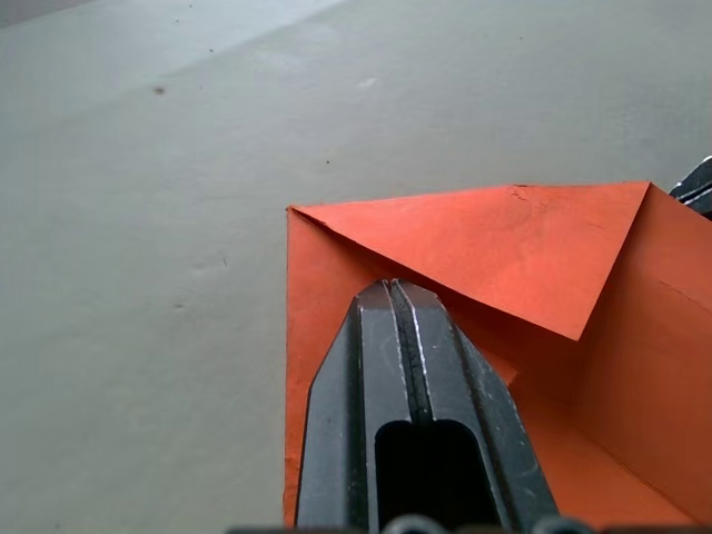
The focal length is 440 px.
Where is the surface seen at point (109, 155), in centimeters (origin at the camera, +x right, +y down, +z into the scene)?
(-6.9, -3.1, 12.2)

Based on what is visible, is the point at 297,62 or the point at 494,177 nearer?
the point at 494,177

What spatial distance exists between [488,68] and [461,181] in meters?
0.068

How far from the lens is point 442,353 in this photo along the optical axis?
67mm

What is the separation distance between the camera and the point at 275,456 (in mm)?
83

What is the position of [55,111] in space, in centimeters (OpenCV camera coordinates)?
(-9.1, -4.6, 13.0)

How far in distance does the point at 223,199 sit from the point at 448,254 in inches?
2.44

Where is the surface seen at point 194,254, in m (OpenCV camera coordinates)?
(-0.040, -0.003, 0.108)

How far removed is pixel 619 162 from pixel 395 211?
0.285ft

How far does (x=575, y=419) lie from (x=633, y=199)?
0.061m

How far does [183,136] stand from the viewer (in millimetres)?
131

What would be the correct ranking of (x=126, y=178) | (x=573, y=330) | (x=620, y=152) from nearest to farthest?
(x=573, y=330) → (x=126, y=178) → (x=620, y=152)

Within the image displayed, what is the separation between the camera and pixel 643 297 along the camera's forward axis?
0.327 ft

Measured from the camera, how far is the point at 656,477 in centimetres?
8.7

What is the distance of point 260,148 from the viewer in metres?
0.132

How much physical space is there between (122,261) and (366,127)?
8.3cm

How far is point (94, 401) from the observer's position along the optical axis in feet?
0.283

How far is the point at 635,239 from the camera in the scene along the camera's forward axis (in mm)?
107

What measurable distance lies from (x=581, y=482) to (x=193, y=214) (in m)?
0.108

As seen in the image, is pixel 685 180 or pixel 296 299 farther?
pixel 685 180

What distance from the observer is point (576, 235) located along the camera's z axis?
0.105m

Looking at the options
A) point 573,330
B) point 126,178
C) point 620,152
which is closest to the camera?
point 573,330

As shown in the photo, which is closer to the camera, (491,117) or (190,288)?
(190,288)
